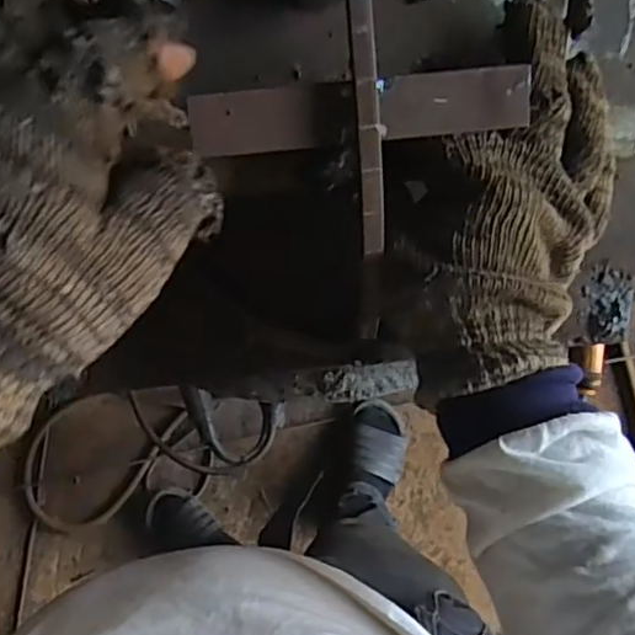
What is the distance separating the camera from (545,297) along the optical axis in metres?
0.322

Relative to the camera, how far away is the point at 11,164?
23.6 cm

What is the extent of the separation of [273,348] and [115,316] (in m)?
0.159

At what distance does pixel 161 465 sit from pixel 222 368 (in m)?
0.888

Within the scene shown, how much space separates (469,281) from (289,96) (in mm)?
112

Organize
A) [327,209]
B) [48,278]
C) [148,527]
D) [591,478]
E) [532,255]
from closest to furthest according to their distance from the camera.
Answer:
[48,278]
[591,478]
[532,255]
[327,209]
[148,527]

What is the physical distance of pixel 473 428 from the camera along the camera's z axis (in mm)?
332

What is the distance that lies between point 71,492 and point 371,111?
109.2cm

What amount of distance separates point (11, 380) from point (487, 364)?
197 mm

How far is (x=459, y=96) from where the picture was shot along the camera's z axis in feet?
1.062

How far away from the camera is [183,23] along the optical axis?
0.431 m

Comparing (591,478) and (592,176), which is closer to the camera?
(591,478)

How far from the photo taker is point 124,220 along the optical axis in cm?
25.9

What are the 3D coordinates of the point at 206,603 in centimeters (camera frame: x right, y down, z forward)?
(-4.4, 11.4, 27.4)

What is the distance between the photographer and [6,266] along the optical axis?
231 mm

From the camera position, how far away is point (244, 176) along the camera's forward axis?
0.362m

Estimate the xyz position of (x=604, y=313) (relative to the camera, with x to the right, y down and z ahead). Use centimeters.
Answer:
(17.0, -0.2, 42.4)

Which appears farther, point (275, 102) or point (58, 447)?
point (58, 447)

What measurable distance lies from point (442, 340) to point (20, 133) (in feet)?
0.632

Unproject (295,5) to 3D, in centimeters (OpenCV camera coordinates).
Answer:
(-1.3, -17.9, 43.0)

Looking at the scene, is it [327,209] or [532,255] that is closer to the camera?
[532,255]

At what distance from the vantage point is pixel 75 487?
4.015 feet

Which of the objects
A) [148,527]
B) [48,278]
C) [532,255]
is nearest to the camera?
[48,278]
